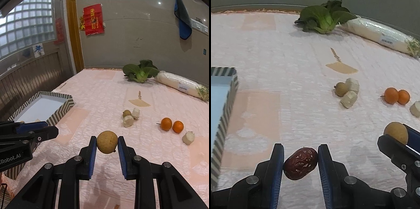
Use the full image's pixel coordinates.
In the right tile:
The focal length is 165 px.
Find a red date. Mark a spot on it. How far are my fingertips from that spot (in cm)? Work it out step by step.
Where the fingertips would meet: at (299, 153), depth: about 13.1 cm
Red date: at (300, 167), depth: about 11.0 cm
Forward = object depth - fingertip depth = 11.0 - 13.1 = -2.1 cm
Right of the fingertips: about 0.1 cm
Down from the fingertips: about 0.5 cm
Distance = sqrt(forward^2 + right^2 + down^2) = sqrt((-2.1)^2 + 0.1^2 + 0.5^2) = 2.2 cm
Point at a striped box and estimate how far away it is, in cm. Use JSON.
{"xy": [222, 123], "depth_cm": 19.3}
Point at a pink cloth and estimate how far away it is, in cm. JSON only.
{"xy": [275, 64], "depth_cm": 32.8}
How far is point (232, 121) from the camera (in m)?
0.230
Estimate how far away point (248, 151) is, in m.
0.206
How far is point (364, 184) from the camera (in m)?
0.073
